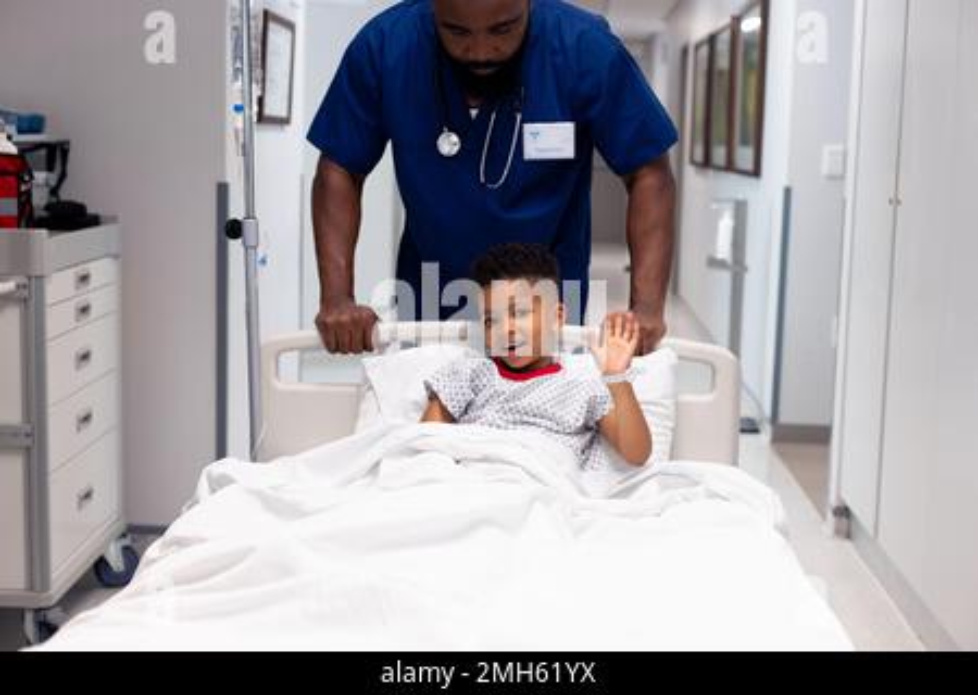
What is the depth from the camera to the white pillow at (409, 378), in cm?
219.9
